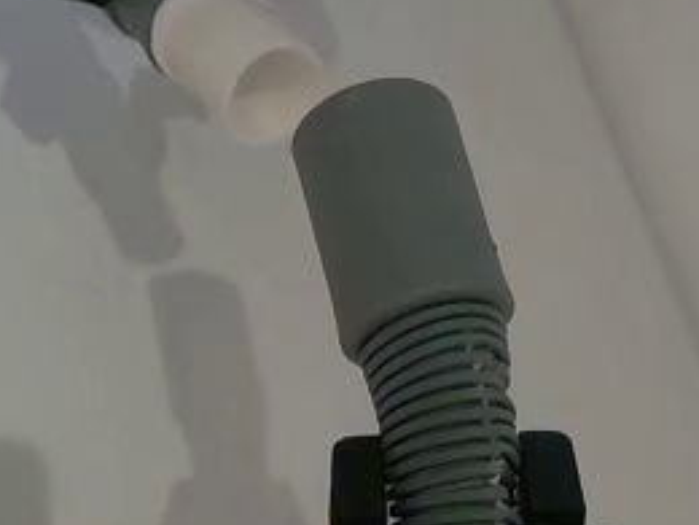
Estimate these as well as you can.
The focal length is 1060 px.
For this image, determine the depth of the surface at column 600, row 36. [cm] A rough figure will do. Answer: About 60 cm from the camera.
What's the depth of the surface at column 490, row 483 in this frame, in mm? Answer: About 157 mm.
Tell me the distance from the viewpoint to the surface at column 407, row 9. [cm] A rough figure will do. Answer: 51 cm from the camera.
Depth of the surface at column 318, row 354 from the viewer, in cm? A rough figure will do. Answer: Roughly 32 cm.
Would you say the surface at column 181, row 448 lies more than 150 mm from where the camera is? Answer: Yep
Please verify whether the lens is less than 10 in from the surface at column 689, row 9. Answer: Nope
